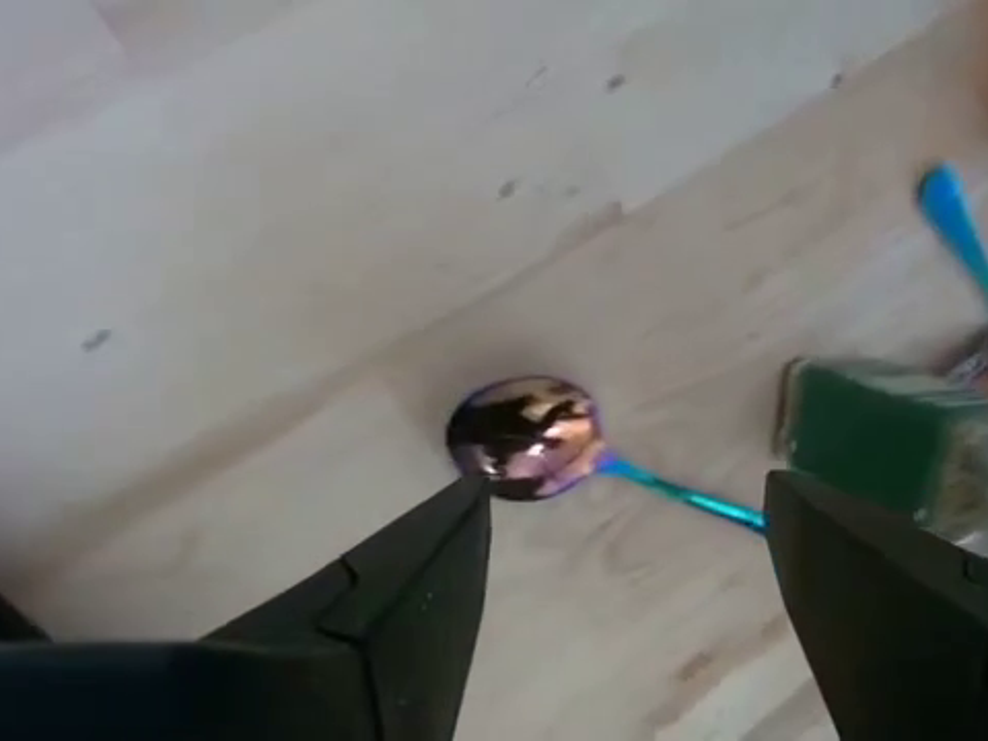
Q: how far are the fingertips from the purple-bowled spoon at [523, 437], in cm? Roughly is fine.
=> 9 cm
In gripper-forward terms, how far away is the green-lidded jar at [986, 464] from the tips, in cm? Roughly is fine.
=> 6 cm
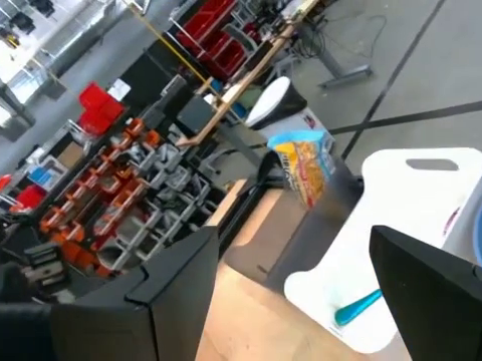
Q: how far are the fingertips from the white cutting board at [411, 217], in cm? Roughly is fine.
=> 31 cm
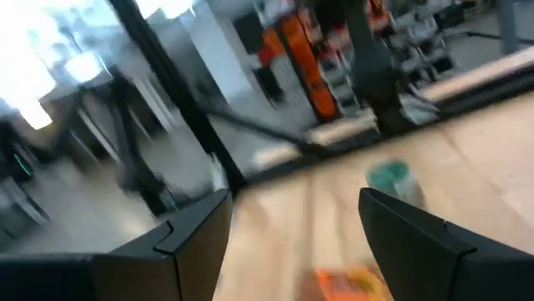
Q: how far are the fingertips from the pouch at [350, 280], in cm? Roughly is fine.
=> 23 cm
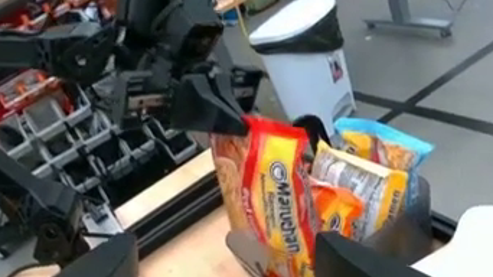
Q: how far are the fingertips from the packet at [278, 202], in cm? Roughly is fine.
=> 34 cm
